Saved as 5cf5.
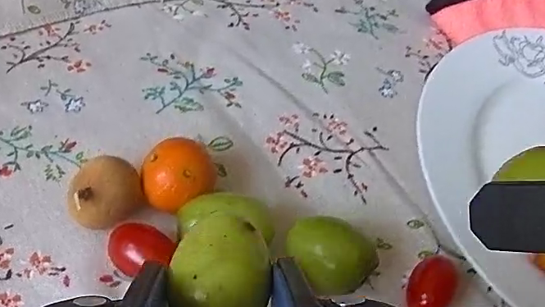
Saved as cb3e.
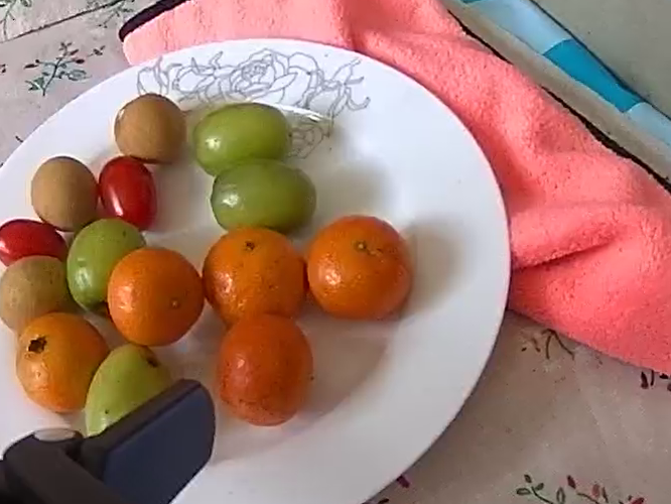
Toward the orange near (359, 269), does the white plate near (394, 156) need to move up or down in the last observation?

down

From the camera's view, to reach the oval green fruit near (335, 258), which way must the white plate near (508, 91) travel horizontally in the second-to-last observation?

left

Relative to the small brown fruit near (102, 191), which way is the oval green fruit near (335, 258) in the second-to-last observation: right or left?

right

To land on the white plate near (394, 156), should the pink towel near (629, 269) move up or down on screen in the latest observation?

up

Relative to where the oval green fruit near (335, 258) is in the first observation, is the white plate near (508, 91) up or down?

up

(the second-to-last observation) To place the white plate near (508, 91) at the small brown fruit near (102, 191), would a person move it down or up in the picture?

down

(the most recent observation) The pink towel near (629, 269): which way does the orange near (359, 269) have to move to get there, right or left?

right

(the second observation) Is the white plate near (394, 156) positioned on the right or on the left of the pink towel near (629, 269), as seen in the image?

left

